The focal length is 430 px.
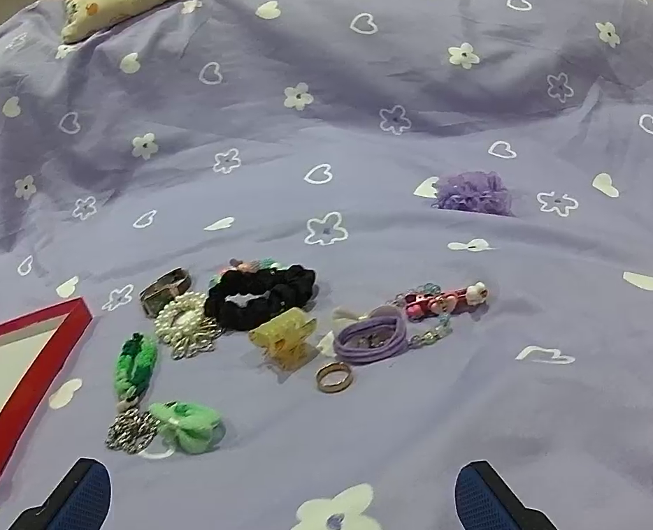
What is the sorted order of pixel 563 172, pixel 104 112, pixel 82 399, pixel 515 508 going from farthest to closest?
1. pixel 104 112
2. pixel 563 172
3. pixel 82 399
4. pixel 515 508

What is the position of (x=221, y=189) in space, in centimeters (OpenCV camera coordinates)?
(-13.8, -10.5, 56.8)

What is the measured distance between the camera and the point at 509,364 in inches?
8.97

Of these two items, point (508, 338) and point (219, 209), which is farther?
point (219, 209)

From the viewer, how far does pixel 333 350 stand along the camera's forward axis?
29.0cm

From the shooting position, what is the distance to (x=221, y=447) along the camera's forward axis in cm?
22.6

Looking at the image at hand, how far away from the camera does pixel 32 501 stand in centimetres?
20.8

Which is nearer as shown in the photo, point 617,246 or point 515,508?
point 515,508

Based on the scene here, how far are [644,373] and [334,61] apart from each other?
534mm

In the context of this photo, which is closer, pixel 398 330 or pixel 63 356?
pixel 398 330

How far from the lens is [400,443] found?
0.201 meters

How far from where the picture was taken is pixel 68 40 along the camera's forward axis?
0.595 metres

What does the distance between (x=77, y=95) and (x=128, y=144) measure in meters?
0.135

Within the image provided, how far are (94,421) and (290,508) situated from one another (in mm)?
187

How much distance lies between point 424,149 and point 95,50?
552 mm

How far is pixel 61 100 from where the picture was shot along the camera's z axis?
0.576 meters

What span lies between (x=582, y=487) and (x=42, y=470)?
33.8cm

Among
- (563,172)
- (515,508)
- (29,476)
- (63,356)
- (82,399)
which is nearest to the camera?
(515,508)

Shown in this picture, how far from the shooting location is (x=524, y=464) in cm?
17.1

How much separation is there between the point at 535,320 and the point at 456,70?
405mm

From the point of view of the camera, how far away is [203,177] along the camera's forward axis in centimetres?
60.0

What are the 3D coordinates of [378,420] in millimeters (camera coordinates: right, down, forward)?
(30, 84, 224)

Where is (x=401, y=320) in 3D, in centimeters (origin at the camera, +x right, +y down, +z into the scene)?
(5.0, 3.6, 28.2)
